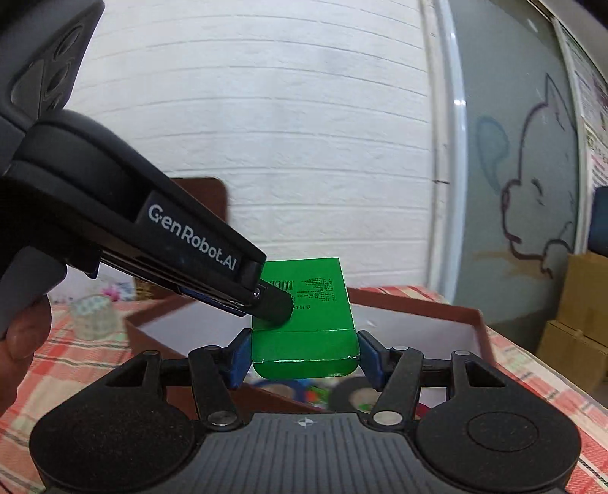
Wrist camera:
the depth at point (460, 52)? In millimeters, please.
530 mm

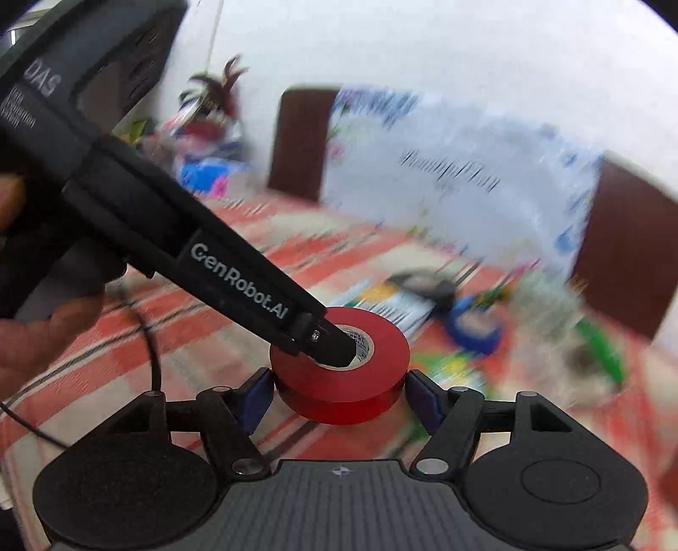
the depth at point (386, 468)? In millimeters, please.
57 mm

